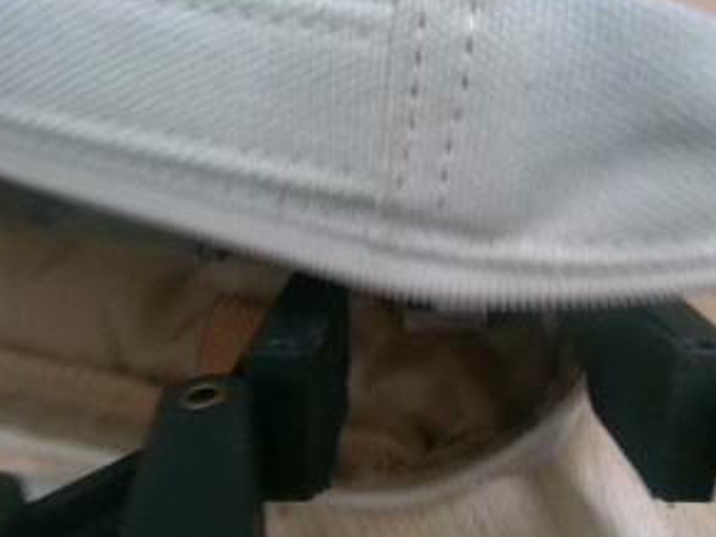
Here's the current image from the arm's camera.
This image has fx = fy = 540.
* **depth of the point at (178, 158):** 0.066 meters
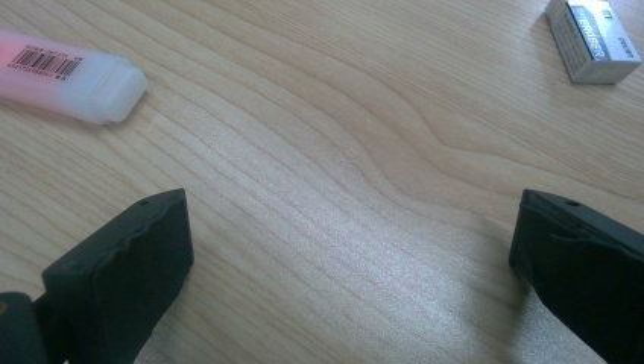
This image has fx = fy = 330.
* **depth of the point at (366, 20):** 0.144 meters
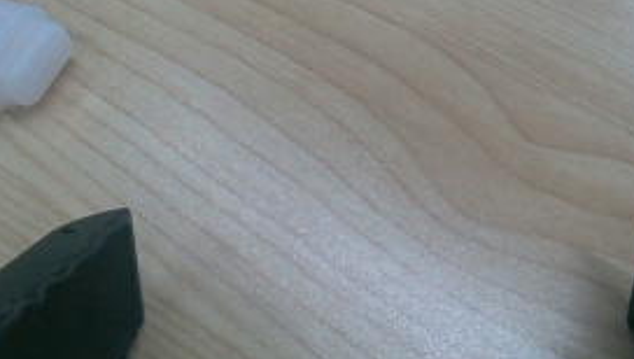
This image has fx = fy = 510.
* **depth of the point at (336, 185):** 0.110 meters
